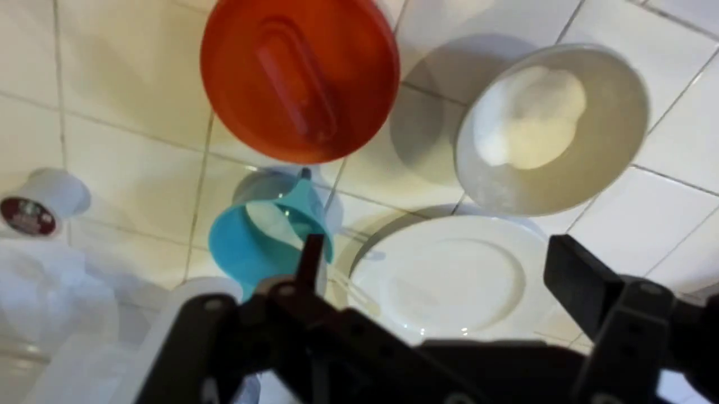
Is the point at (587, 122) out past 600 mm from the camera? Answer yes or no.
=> No.
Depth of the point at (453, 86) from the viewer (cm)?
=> 31.5 cm.
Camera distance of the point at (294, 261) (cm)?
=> 37.3 cm.
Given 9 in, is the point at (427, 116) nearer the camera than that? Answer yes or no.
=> No.
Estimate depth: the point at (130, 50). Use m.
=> 0.301 m.
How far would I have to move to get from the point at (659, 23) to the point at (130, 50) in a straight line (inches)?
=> 14.9 in.
